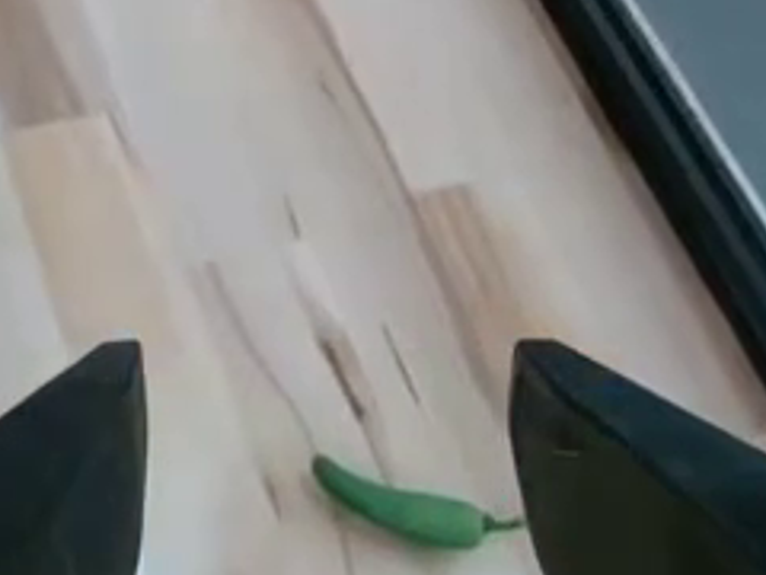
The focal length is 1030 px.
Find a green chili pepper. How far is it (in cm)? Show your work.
Position in the image: (429, 522)
Edges: (319, 483), (483, 536)
Size in the image = √((483 - 319)² + (536 - 483)²) = 172 px
Real size ≈ 5.0 cm
Depth = focal length · real size / size in the image = 1030 · 5.0 / 172 = 29.9 cm
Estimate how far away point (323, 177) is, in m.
0.360
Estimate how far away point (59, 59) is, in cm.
36.0
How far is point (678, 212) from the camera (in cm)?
37.8
